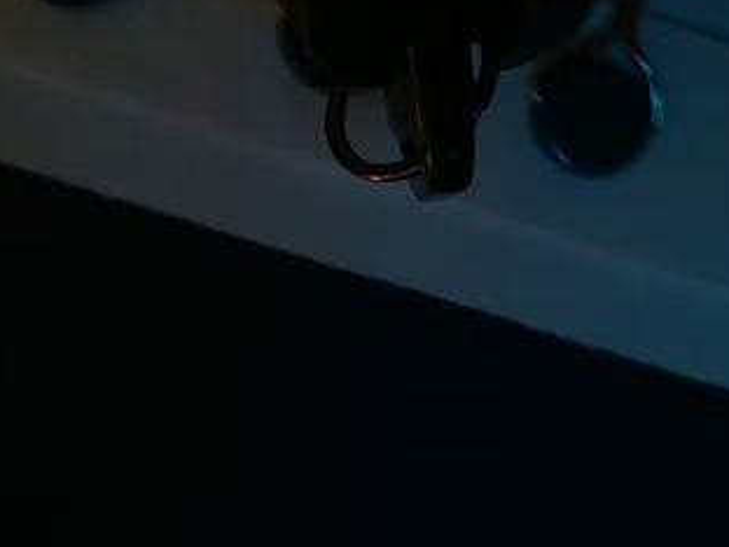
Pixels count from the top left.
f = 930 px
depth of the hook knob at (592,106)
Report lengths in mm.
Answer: I'd say 136 millimeters.
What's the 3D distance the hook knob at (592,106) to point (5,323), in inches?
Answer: 3.6 inches or so.
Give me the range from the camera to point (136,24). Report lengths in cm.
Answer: Roughly 12.9 centimeters.
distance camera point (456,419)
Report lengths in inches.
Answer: Estimated at 5.8 inches.
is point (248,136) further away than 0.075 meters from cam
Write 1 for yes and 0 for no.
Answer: 1
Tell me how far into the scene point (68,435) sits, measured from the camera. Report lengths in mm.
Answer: Estimated at 142 millimeters.
